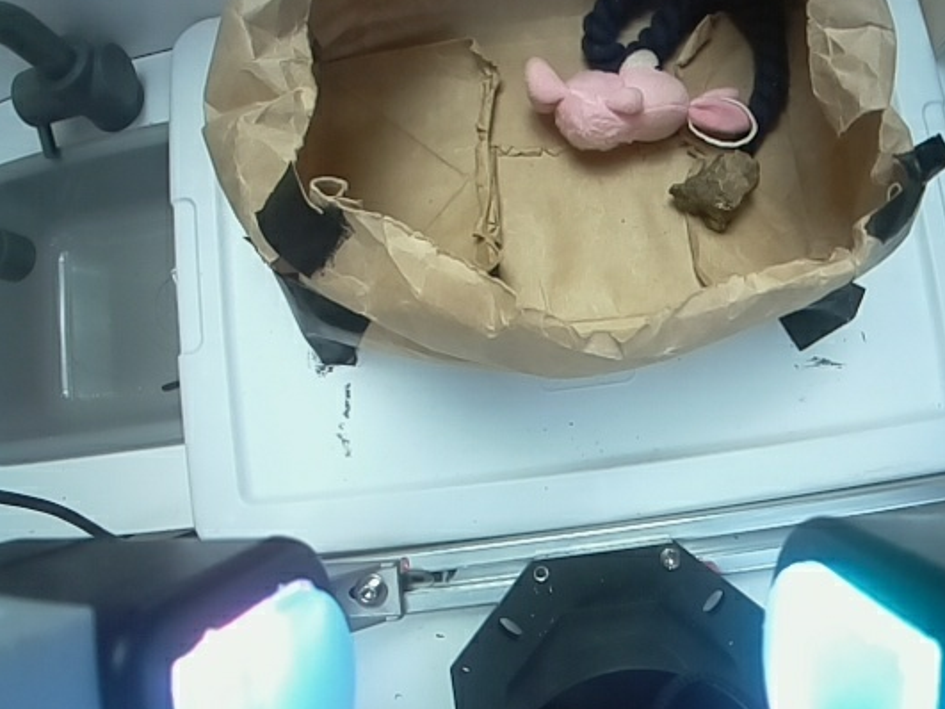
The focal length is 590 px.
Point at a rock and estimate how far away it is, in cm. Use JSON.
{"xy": [716, 189], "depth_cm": 26.6}
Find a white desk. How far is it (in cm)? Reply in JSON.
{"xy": [582, 439], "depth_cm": 28.4}
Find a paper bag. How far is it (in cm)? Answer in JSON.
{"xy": [531, 312], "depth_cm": 15.7}
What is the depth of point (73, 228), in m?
0.353
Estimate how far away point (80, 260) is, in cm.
35.3
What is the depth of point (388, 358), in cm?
29.2
